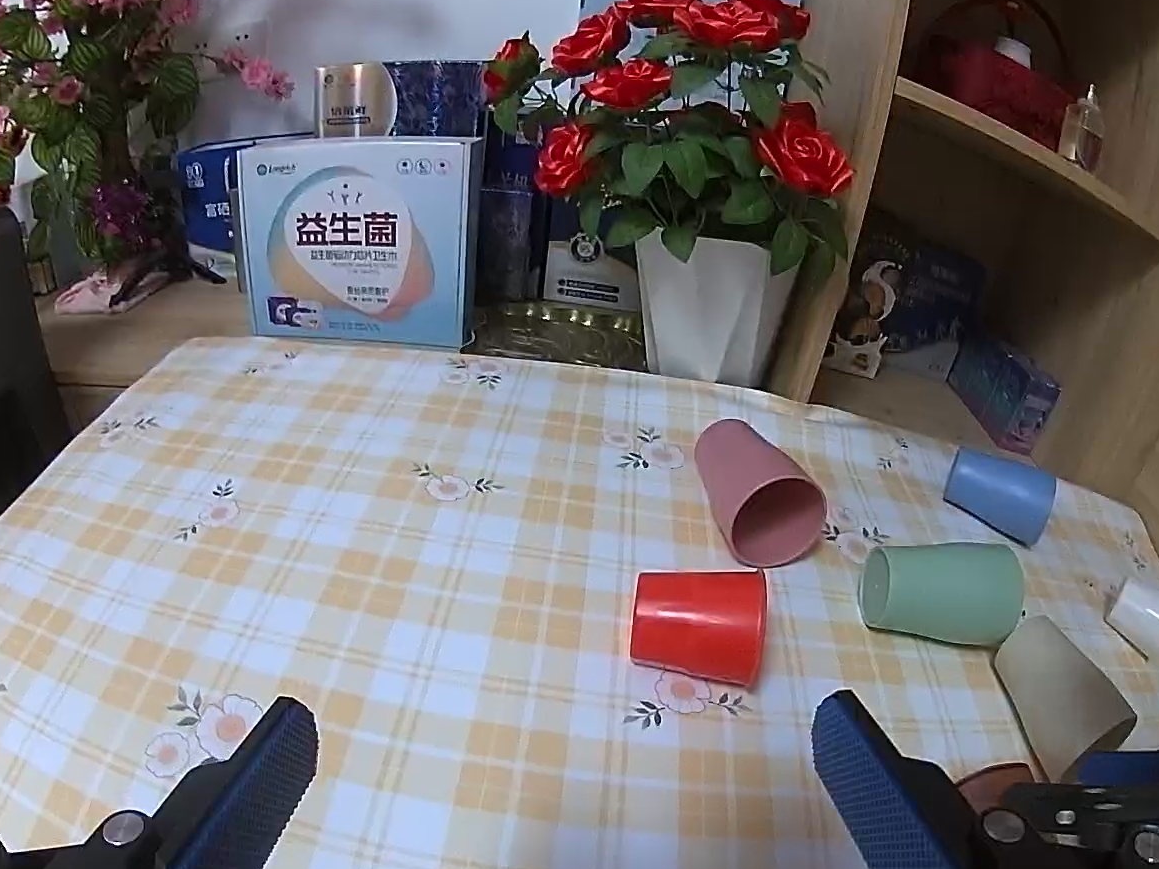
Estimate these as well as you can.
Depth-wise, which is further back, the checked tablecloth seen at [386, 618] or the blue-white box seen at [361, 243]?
That's the blue-white box.
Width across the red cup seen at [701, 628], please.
Around 6.7 cm, I'd say.
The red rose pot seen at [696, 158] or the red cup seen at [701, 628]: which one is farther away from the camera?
I think the red rose pot.
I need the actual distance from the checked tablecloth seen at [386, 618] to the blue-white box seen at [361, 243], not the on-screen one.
roughly 45.9 cm
